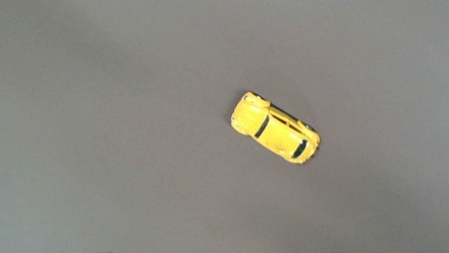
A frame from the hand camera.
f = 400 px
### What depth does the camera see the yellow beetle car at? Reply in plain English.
44.2 centimetres.

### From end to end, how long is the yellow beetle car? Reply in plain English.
Best guess, 10.6 centimetres.

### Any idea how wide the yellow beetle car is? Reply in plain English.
That'd be about 4.7 centimetres.

